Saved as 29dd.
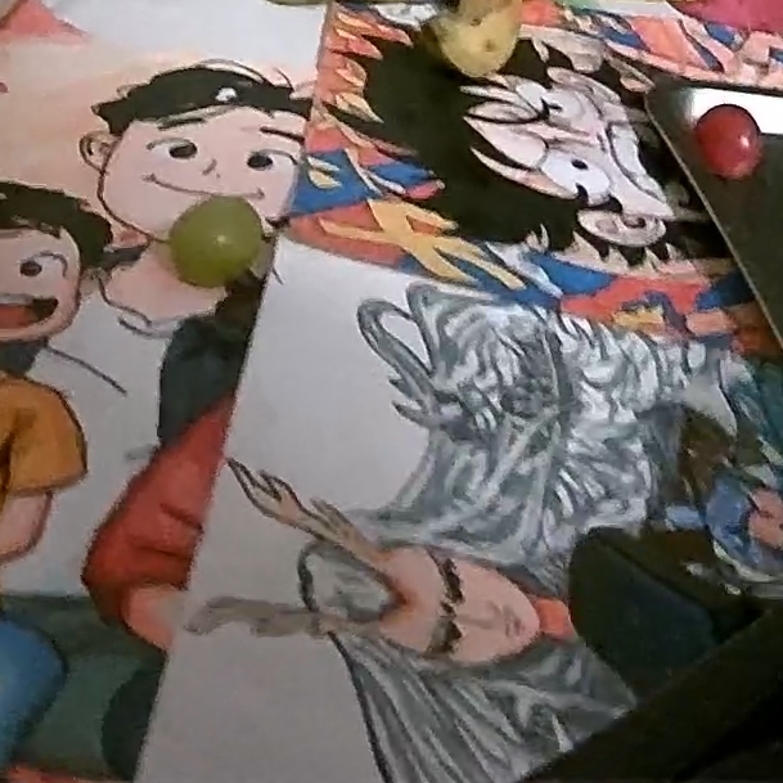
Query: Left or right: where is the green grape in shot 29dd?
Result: Left
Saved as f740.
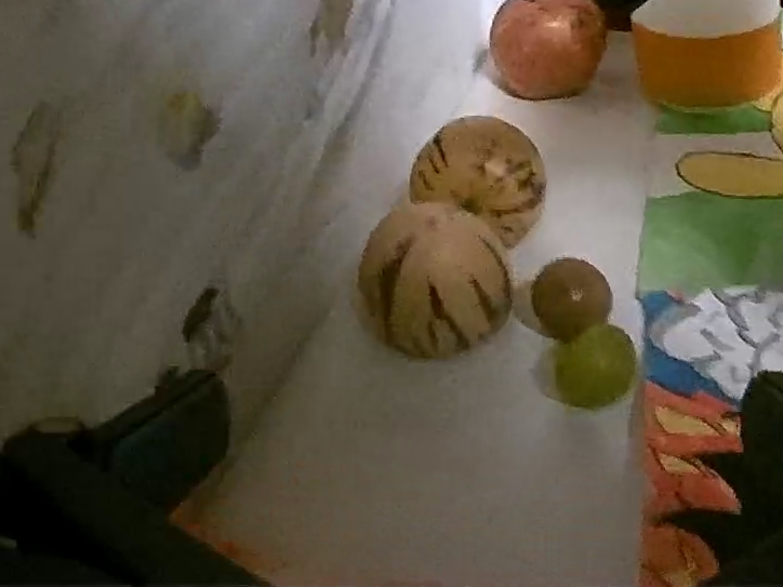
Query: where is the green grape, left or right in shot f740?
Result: Right
